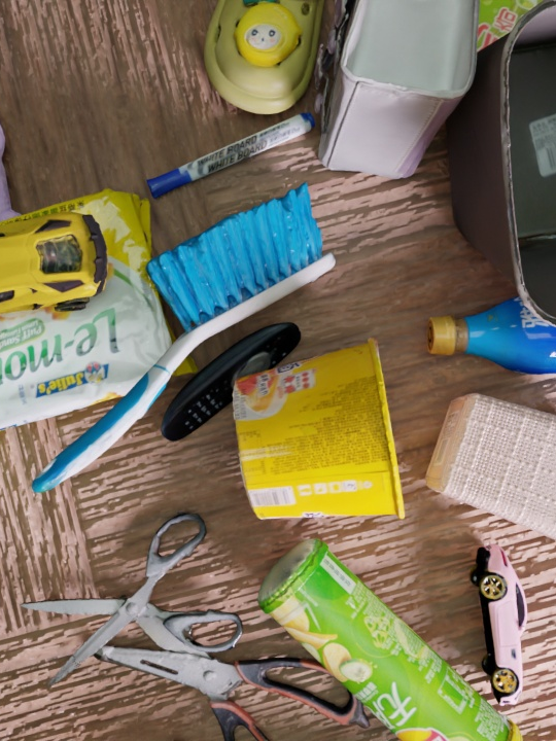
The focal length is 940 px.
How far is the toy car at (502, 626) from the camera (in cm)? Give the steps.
Edges: (492, 545), (513, 704)
Real size parallel to the image plane ≈ 12.5 cm
Apparent size = √((513 − 492)² + (704 − 545)²) = 160 px
Distance = focal length × real size / apparent size = 940 × 12.5 / 160 = 73.4 cm
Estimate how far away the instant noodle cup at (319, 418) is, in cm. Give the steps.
Edges: (371, 339), (370, 516)
Real size parallel to the image plane ≈ 13.2 cm
Apparent size = √((371 − 370)² + (516 − 339)²) = 177 px
Distance = focal length × real size / apparent size = 940 × 13.2 / 177 = 70.1 cm
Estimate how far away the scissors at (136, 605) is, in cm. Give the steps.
Edges: (48, 684), (237, 614)
Real size parallel to the image plane ≈ 15.9 cm
Apparent size = √((237 − 48)² + (684 − 614)²) = 202 px
Distance = focal length × real size / apparent size = 940 × 15.9 / 202 = 74.0 cm
